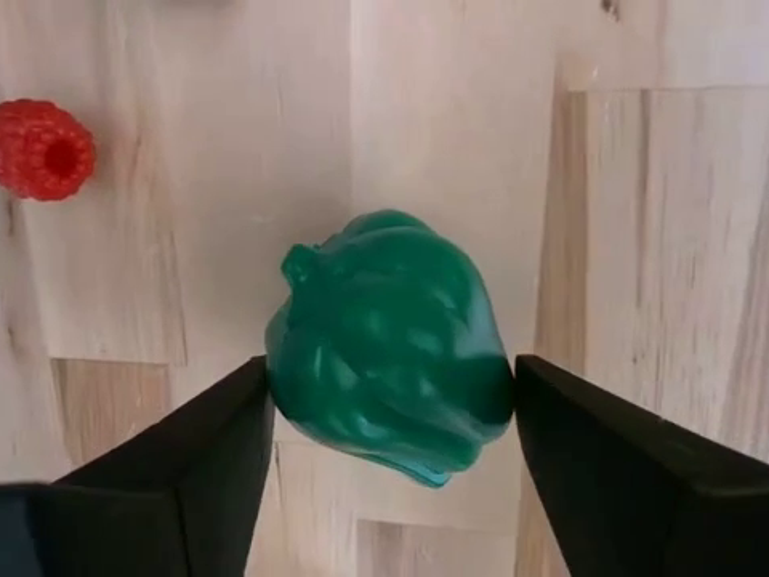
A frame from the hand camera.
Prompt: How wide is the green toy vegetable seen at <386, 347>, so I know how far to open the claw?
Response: That'd be about 4.6 centimeters.

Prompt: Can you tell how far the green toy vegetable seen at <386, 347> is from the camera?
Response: Depth: 8.8 centimeters.

